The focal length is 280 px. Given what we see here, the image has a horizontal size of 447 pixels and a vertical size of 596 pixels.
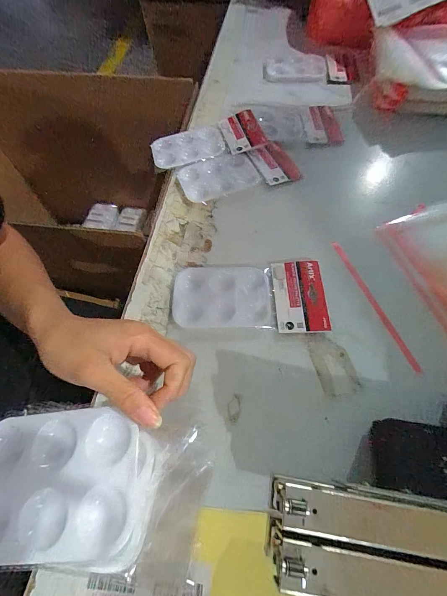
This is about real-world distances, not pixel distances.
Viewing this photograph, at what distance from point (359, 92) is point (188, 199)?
387mm

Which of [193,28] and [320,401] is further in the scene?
[193,28]

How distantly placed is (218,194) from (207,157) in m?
0.085

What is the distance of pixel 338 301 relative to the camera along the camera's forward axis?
1.188 ft

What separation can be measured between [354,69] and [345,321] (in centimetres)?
55.9

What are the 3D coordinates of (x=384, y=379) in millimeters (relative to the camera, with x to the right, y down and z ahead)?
(184, 93, 321)

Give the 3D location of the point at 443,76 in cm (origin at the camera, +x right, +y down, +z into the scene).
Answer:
(36.2, -36.5, 46.3)

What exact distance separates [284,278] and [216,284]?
3.60 inches

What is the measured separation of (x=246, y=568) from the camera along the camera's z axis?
25.3 cm

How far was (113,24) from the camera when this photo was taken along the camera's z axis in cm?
47.7

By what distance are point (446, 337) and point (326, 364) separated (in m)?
0.157

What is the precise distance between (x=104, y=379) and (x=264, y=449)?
0.638 ft

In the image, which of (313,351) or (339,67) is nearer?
(313,351)

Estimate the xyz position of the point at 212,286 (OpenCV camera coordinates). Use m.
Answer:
(-0.015, -0.015, 0.373)

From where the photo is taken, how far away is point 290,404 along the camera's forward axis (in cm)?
31.8

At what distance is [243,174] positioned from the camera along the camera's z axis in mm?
459

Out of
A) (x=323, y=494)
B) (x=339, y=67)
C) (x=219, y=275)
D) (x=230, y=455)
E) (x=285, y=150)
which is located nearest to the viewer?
(x=323, y=494)

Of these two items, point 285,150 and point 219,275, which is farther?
point 285,150

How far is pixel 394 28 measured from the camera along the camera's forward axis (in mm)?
518

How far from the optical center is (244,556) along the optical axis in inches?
10.09

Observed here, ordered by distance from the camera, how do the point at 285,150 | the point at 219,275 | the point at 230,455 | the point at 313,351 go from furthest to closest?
the point at 285,150, the point at 219,275, the point at 313,351, the point at 230,455

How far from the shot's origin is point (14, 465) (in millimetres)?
202

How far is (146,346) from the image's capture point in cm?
20.7
